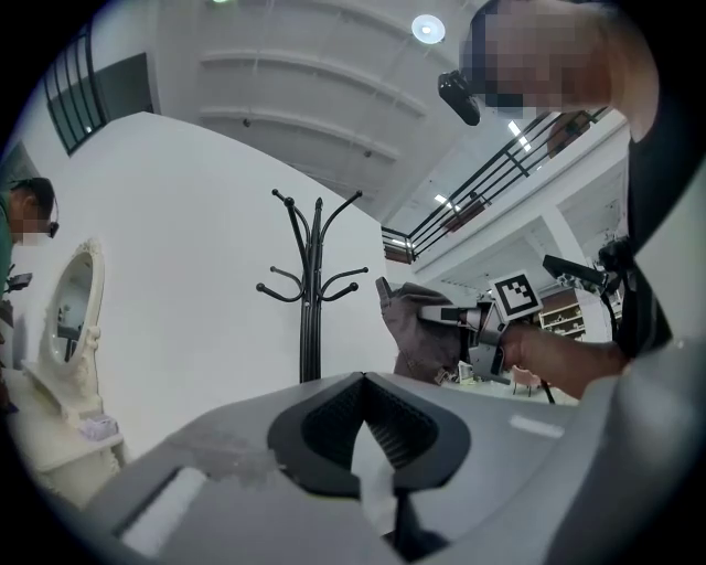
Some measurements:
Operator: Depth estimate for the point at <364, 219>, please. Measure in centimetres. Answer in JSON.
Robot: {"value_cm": 103.6}
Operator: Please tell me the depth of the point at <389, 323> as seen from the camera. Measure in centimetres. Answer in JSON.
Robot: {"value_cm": 30.2}
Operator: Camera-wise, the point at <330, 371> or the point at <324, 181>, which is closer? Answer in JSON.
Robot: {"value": "point at <330, 371>"}
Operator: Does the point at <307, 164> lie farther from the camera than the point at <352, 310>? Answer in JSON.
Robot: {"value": true}
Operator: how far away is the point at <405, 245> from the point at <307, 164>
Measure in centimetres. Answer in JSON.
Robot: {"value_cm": 345.3}
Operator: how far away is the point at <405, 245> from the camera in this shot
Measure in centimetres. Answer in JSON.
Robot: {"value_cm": 330.3}
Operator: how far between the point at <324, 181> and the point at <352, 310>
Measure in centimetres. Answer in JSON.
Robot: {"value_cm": 487.7}
